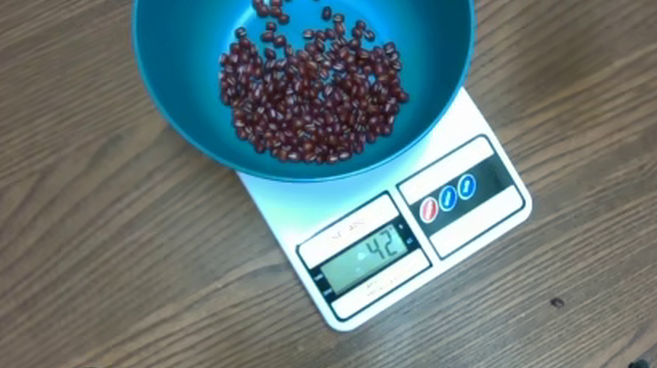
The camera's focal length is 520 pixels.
how far is the spot at pixel (x=116, y=140) from the spot at pixel (x=42, y=288) in real life
Measure in m.
~0.105m
Give the 3D distance separating the spot at pixel (x=128, y=364) and the spot at pixel (x=137, y=100). Measure in m.
~0.172m
please estimate depth for the spot at pixel (x=188, y=132)
Measure in m.
~0.257m
Give me the range from the camera to the spot at pixel (x=116, y=140). Measure in m.
~0.359m
What's the depth of the spot at pixel (x=128, y=364) in this frame? Measure in m.
~0.327m
